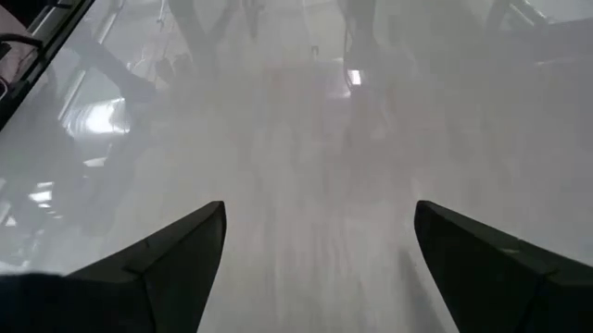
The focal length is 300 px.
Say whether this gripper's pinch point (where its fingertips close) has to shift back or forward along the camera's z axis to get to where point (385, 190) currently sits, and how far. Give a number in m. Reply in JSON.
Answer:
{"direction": "forward", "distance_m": 0.035}

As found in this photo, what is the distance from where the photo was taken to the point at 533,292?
62 millimetres

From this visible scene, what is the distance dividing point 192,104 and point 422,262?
16.4 cm

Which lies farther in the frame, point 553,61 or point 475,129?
point 553,61

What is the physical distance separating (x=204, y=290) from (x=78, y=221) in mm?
114

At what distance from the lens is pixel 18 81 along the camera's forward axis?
0.23 m

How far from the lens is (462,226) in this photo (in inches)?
3.31

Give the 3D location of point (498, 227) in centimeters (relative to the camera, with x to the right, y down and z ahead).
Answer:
(8.6, 2.6, 12.7)

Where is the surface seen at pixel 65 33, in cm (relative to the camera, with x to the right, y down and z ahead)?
(-21.8, -12.6, 28.3)

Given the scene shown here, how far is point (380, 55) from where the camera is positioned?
0.20 metres

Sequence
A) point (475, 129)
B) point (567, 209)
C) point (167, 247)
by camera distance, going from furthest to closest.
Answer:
1. point (475, 129)
2. point (567, 209)
3. point (167, 247)

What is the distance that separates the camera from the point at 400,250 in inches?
4.99

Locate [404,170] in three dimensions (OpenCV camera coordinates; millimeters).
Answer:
(54, 2, 149)

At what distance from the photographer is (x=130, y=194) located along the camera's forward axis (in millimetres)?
163

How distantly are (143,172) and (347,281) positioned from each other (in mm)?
126

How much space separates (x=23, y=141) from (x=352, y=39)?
0.776 ft

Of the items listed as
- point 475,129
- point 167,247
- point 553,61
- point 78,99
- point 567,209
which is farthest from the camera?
point 78,99

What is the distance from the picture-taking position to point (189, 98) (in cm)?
20.3

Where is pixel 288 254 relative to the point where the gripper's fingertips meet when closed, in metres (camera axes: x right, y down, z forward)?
(-0.014, 0.020, 0.023)

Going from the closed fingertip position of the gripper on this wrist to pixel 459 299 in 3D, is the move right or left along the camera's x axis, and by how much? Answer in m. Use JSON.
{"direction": "right", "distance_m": 0.036}

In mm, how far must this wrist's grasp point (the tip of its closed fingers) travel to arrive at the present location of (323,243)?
29

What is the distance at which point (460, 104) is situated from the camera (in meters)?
0.17

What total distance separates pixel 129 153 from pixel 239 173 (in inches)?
2.92

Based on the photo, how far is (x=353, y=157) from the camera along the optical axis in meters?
0.16

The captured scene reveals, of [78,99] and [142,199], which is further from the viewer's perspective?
[78,99]

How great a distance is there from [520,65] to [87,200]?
0.26m

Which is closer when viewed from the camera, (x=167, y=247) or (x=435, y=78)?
(x=167, y=247)
